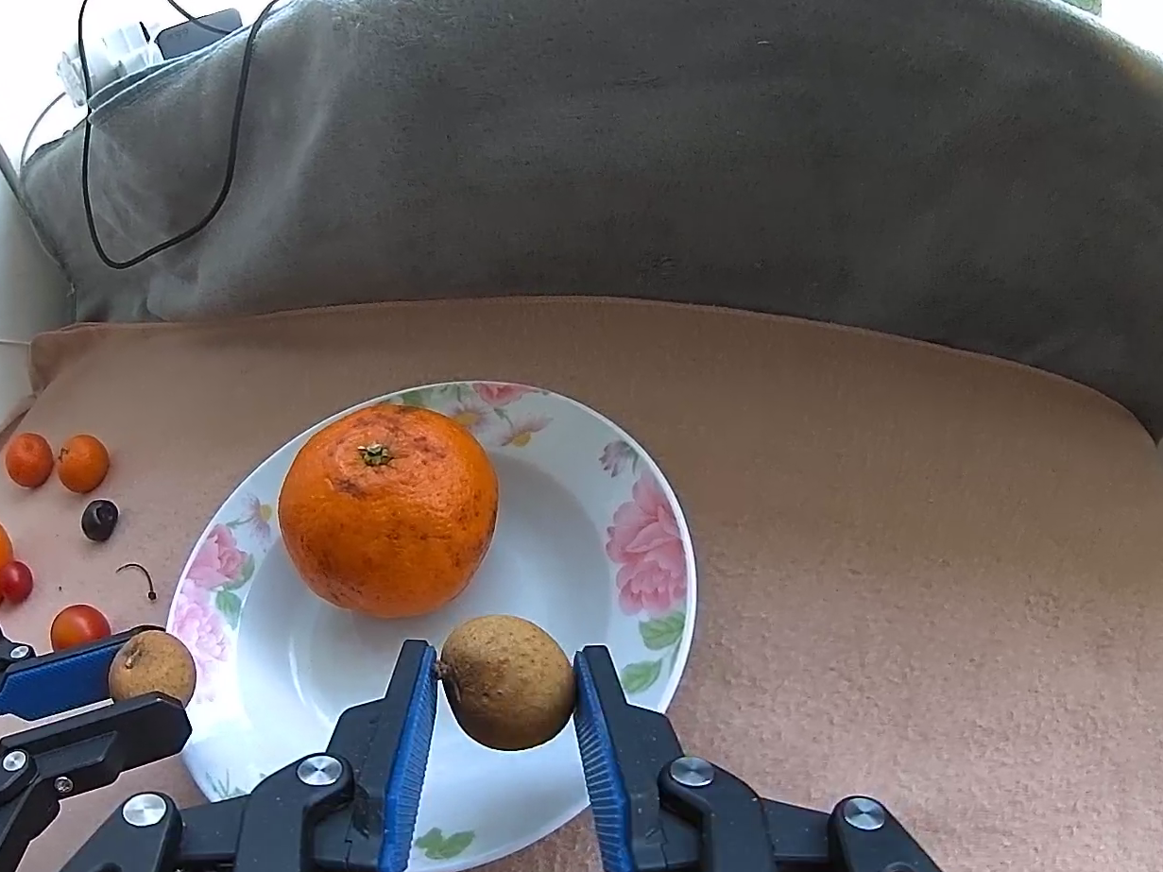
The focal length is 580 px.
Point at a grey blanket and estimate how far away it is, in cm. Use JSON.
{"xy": [827, 128], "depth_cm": 15.2}
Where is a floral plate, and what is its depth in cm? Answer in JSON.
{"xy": [590, 554], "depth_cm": 18.4}
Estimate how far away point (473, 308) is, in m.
0.28
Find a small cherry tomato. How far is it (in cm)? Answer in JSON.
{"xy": [81, 623], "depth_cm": 21.2}
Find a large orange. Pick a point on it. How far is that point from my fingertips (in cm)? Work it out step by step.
Where the fingertips would meet: pixel (503, 675), depth ≈ 12.9 cm
Large orange: pixel (391, 494), depth ≈ 16.3 cm
Ahead = object depth − fingertip depth = 16.3 − 12.9 = 3.4 cm
Right of the fingertips ≈ -3.1 cm
Down from the fingertips ≈ -4.2 cm
Total distance = √(ahead² + right² + down²) = √(3.4² + (-3.1)² + (-4.2)²) = 6.2 cm
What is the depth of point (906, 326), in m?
0.20
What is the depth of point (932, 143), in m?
0.13
